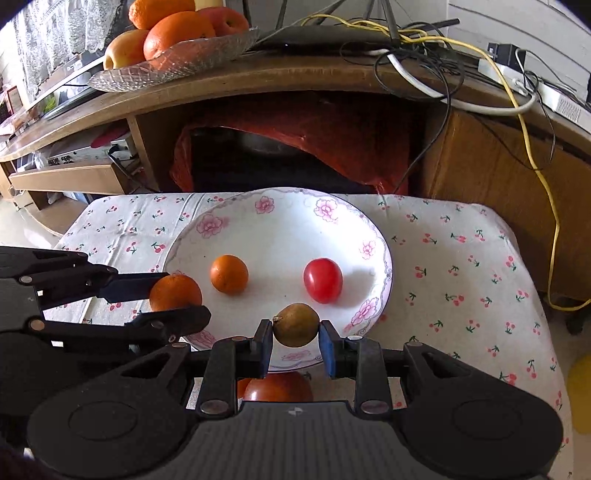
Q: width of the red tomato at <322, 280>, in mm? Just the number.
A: 29
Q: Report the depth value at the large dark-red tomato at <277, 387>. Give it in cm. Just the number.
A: 14.2
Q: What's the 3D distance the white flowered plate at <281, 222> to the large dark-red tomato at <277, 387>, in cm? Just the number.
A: 16.1
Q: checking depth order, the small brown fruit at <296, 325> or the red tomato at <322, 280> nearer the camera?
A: small brown fruit
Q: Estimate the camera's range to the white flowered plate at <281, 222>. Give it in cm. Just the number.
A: 26.1
